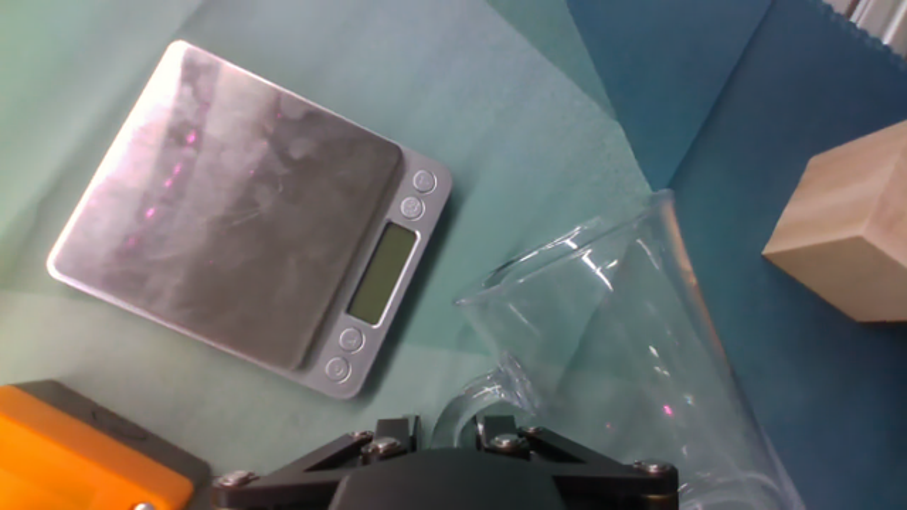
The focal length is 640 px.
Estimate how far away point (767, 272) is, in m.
0.30
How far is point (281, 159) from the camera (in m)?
0.25
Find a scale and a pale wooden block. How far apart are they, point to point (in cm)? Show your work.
Scale: at (247, 233), depth ≈ 24.8 cm
Pale wooden block: at (836, 247), depth ≈ 26.3 cm
Gap across the image ≈ 23.6 cm
Depth gap = 26.3 - 24.8 = 1.5 cm
Straight-line distance = sqrt(gap across the image^2 + depth gap^2) = sqrt(23.6^2 + 1.5^2) = 23.6 cm
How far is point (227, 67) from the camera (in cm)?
25.6
